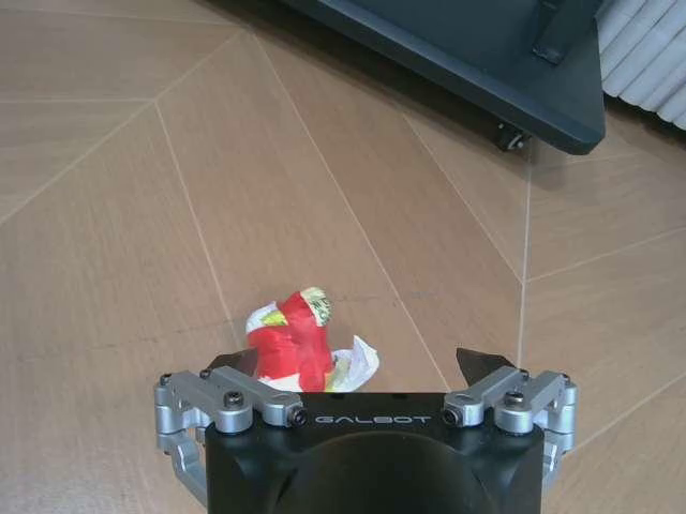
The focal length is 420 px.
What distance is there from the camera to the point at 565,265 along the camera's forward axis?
45.3 centimetres

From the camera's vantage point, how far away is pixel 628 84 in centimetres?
66.3

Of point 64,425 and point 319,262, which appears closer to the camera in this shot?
point 64,425

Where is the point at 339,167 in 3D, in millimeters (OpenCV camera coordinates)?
(0, -96, 432)

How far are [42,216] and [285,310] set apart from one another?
0.196 metres

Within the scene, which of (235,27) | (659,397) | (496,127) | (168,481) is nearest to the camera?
(168,481)

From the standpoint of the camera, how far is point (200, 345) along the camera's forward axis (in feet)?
0.946

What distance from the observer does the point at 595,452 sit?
13.04 inches

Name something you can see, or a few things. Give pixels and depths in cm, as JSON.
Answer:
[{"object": "wood floor", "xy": [130, 193], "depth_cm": 33.7}, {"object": "crushed red-and-white scrap", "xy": [301, 345], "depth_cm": 26.0}]

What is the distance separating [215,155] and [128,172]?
0.254 ft

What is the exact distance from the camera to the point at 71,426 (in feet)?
0.783

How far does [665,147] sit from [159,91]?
0.789 m

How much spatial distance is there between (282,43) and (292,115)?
13.8 centimetres

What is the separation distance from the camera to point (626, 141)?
2.207 ft

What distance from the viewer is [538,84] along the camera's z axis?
1.564ft

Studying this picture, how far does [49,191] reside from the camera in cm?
31.6

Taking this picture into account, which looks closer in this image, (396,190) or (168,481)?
(168,481)

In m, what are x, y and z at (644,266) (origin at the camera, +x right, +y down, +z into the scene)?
(0.364, 0.006, 0.496)
